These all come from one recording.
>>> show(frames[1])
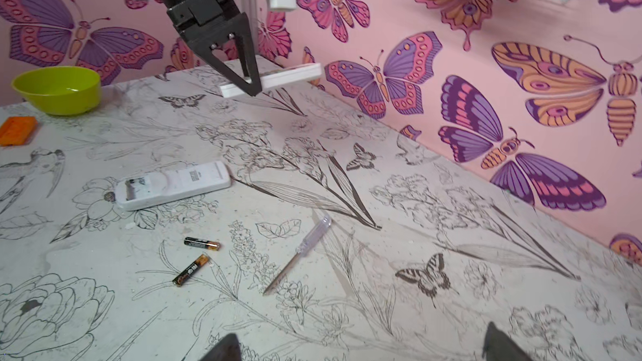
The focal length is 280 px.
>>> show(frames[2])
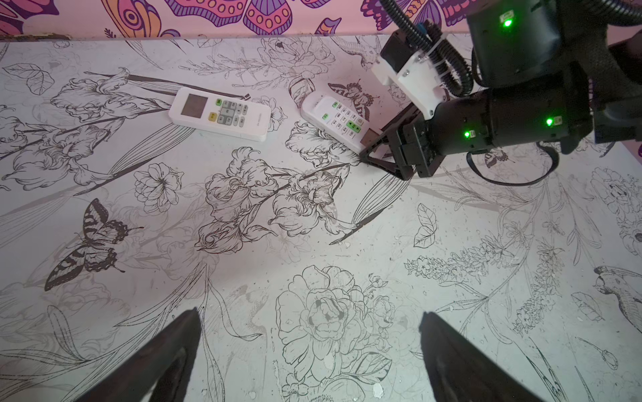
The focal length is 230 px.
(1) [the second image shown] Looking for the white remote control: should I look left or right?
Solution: left
